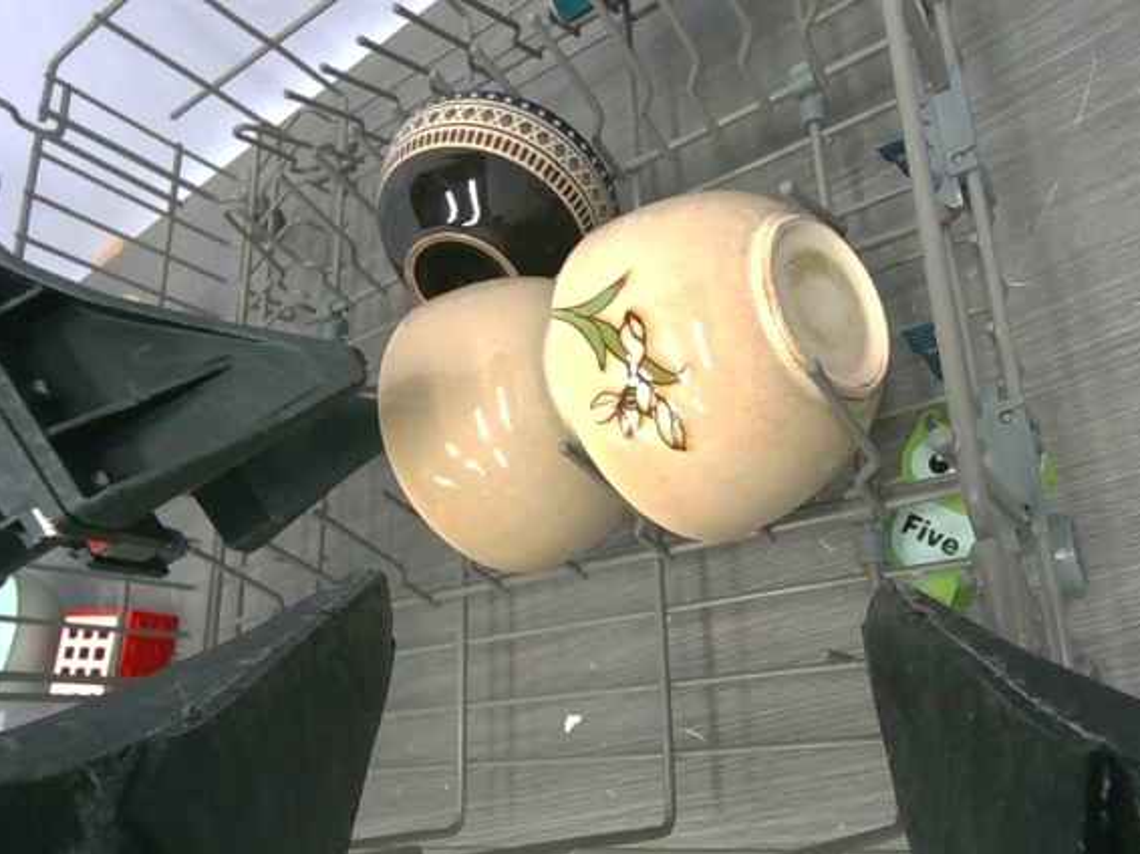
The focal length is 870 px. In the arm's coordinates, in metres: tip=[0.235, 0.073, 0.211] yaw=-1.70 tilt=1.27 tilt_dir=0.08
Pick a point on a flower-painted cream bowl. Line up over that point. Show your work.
Flower-painted cream bowl: at (716, 293)
Spot straight below the gripper: (953, 696)
Gap right in the image ≈ -0.016 m
Gap up in the image ≈ 0.100 m
Image right, in the arm's axes = (cos(yaw), sin(yaw)) = (cos(-1.70), sin(-1.70)) = (-0.129, -0.992)
Image up, in the arm's axes = (-sin(yaw), cos(yaw)) = (0.992, -0.129)
Move = gap right × image right + gap up × image up = -0.016 × (-0.129, -0.992) + 0.100 × (0.992, -0.129) = (0.101, 0.003) m
Target = tip + move = (0.235, 0.073) + (0.101, 0.003) = (0.336, 0.076) m
Length of the move = √(0.101² + 0.003²) = 0.101 m
Lined up before the move (within 0.02 m)? 0.101 ≥ 0.02, so no
